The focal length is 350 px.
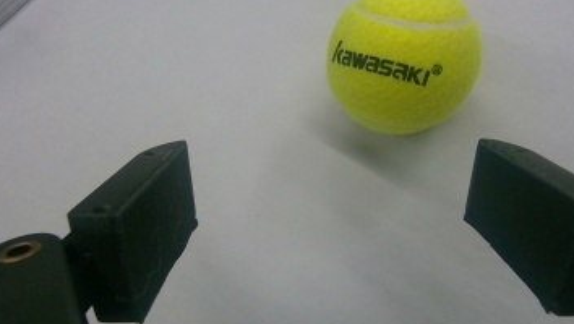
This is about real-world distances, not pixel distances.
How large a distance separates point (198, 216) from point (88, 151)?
0.096 metres

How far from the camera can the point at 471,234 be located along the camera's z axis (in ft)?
0.490

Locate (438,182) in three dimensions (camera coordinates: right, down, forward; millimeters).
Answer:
(72, 10, 162)

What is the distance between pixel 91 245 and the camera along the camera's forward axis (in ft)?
0.228

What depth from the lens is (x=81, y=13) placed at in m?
0.298

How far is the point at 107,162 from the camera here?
221 mm

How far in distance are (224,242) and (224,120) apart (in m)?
0.073

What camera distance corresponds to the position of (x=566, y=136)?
156 millimetres

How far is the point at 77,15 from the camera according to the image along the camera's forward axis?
0.299m

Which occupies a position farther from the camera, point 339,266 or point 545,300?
point 339,266

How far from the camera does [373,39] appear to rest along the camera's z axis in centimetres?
13.2

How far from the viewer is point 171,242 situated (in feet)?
0.290

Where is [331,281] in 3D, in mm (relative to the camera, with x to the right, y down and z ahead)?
(20, 54, 157)

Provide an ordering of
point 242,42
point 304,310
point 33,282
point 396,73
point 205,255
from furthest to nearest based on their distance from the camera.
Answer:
point 242,42
point 205,255
point 304,310
point 396,73
point 33,282

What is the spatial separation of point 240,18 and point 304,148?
0.115 m

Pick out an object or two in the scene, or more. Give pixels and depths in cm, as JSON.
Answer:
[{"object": "tennis ball", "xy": [404, 52], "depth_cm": 12.7}]

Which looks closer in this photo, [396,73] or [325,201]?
[396,73]

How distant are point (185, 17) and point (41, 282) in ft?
0.788
